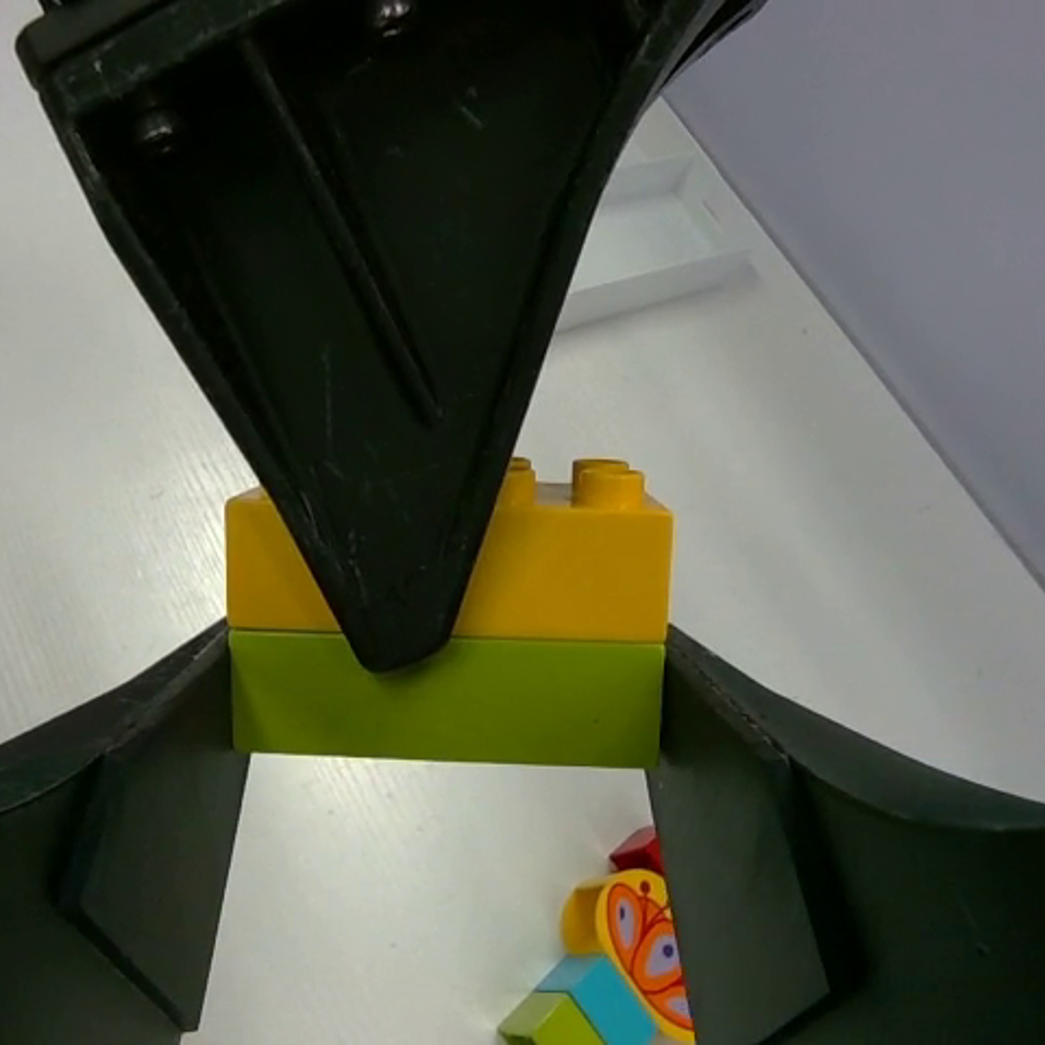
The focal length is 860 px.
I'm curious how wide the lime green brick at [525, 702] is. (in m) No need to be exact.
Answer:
0.02 m
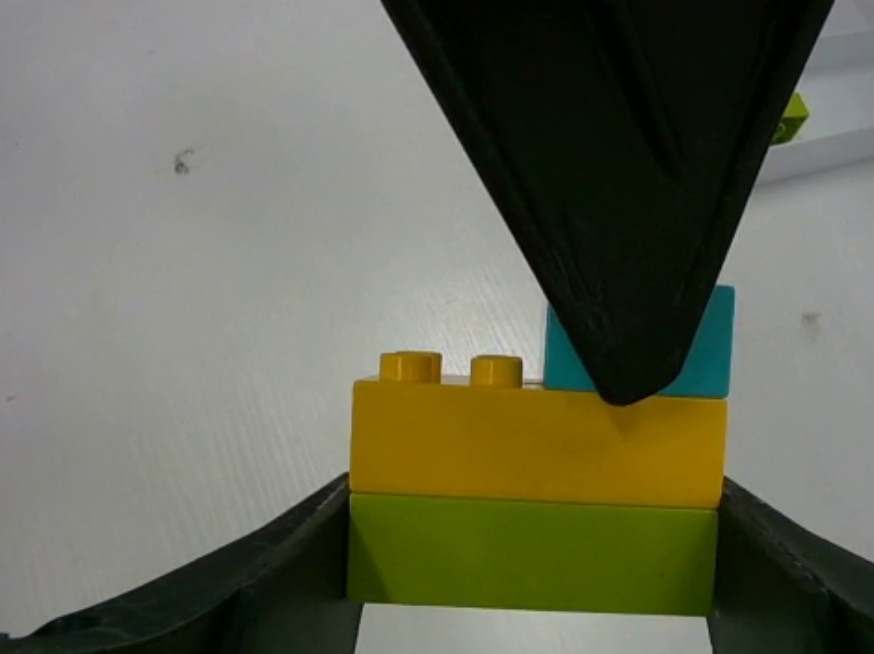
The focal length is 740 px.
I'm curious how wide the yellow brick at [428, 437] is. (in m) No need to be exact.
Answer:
0.02 m
